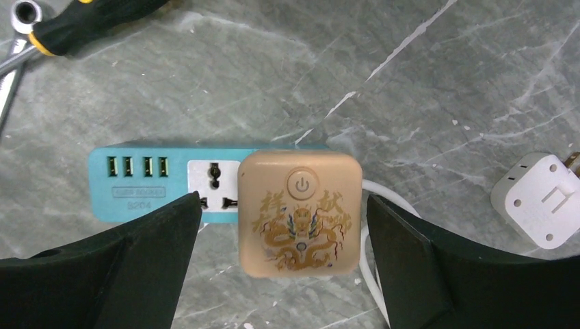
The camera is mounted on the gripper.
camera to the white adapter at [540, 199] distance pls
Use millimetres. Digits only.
219
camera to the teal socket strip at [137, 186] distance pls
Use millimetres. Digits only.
186
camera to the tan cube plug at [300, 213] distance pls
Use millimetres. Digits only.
131
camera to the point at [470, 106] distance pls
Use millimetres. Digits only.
222
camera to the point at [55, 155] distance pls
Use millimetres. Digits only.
209
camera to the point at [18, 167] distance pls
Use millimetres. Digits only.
209
